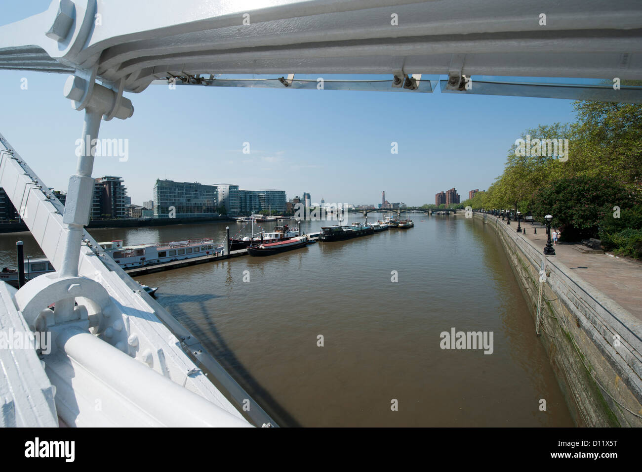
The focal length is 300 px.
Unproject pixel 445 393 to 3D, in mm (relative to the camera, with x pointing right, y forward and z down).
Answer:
(2931, 7141, 3706)

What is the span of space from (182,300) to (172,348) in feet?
41.6

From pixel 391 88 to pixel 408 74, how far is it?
0.22 meters

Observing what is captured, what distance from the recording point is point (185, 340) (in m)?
4.27

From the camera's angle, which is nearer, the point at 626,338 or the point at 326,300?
the point at 626,338

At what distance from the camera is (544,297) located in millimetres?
10812

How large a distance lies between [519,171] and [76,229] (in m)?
42.8

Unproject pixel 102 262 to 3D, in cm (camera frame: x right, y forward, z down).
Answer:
(-357, 495, 43)

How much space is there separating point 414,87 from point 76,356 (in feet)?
12.4

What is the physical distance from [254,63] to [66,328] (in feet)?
10.3

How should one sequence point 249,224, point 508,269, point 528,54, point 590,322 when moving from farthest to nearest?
1. point 249,224
2. point 508,269
3. point 590,322
4. point 528,54

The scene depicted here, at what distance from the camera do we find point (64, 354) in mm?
2797

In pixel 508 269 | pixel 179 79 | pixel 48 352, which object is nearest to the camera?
pixel 48 352

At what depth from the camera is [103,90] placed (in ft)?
9.91

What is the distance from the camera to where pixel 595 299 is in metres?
7.01

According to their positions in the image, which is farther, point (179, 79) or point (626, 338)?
point (626, 338)

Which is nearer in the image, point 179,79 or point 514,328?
point 179,79

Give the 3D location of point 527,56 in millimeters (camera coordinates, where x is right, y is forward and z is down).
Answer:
(1566, 2293, -1362)

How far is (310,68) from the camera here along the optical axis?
2758 mm

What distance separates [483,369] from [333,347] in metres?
4.17

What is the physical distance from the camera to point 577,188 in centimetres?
1803

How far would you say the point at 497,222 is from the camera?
4922cm

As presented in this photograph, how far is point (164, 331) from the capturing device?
3.38m
